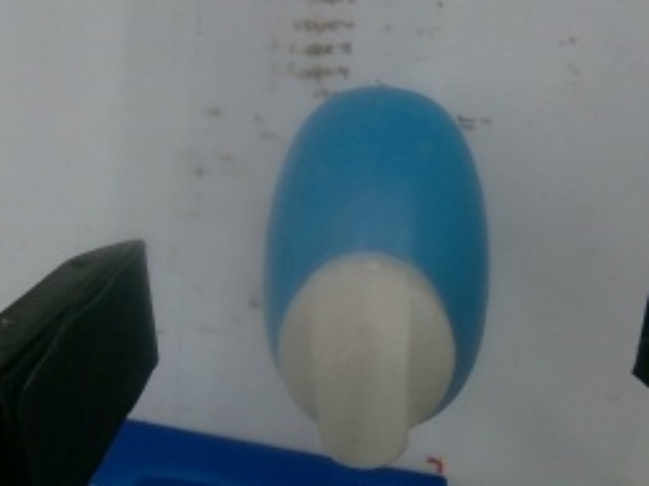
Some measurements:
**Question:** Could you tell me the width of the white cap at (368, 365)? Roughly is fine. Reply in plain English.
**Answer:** Measured across, the white cap at (368, 365) comes to 32 millimeters.

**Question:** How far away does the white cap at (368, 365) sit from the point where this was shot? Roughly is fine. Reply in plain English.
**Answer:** The white cap at (368, 365) lies at roughly 95 millimeters from the camera.

